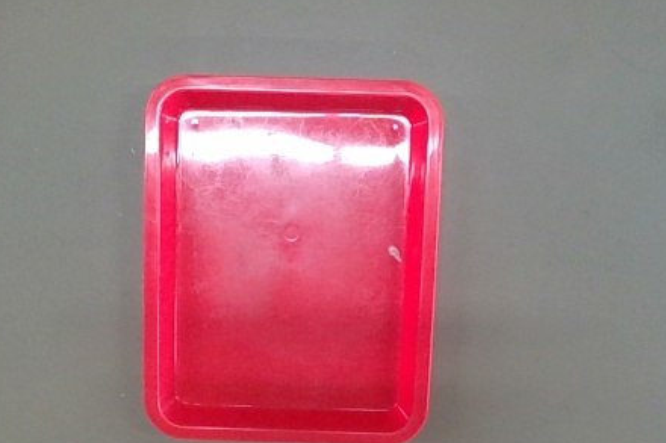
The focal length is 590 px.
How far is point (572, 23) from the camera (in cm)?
53.7
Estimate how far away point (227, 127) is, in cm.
54.9
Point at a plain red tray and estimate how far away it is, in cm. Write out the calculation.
Location: (294, 186)
Opposite edges: (285, 440), (295, 78)
Apparent size = √((295 − 285)² + (440 − 78)²) = 362 px
Physical size ≈ 33.1 cm
Depth = focal length × physical size ÷ apparent size = 590 × 33.1 ÷ 362 = 53.9 cm
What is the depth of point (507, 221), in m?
0.557
